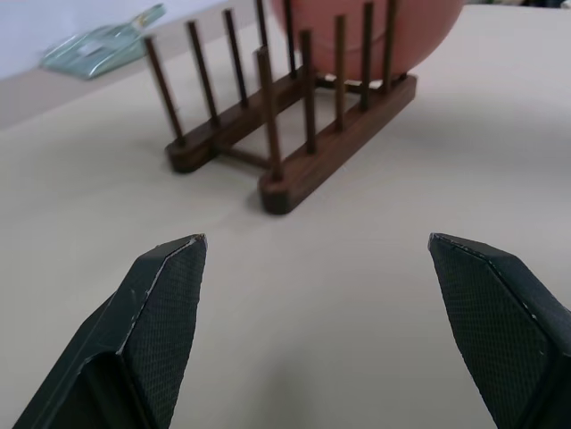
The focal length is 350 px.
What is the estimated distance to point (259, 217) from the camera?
0.23 meters

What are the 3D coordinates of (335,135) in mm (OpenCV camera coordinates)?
(36, -59, 259)

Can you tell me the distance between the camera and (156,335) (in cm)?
6.7

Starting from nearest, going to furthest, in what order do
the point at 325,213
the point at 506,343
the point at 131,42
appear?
the point at 506,343 → the point at 325,213 → the point at 131,42

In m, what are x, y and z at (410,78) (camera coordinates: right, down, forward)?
(0.116, -0.128, 0.326)

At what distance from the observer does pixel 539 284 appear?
68 mm

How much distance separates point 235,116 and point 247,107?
17mm

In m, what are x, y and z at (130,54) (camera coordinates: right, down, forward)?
(-0.225, -0.236, 0.507)

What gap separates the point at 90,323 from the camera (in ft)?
0.20

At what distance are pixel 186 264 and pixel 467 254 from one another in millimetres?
67

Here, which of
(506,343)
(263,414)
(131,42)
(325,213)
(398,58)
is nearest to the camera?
(506,343)

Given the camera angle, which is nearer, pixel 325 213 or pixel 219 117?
pixel 325 213

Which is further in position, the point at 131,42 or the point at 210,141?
the point at 131,42

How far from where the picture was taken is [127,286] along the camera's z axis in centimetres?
6.8

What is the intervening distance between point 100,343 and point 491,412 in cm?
7.8

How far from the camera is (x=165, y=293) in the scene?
7.2 centimetres

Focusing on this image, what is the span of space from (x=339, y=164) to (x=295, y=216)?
62mm

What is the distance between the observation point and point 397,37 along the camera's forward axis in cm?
27.6

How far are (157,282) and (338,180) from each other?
19.3cm

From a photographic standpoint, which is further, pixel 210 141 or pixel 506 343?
pixel 210 141

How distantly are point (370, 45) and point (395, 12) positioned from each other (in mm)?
37

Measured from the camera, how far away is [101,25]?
1.943 ft

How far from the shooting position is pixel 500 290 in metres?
0.07
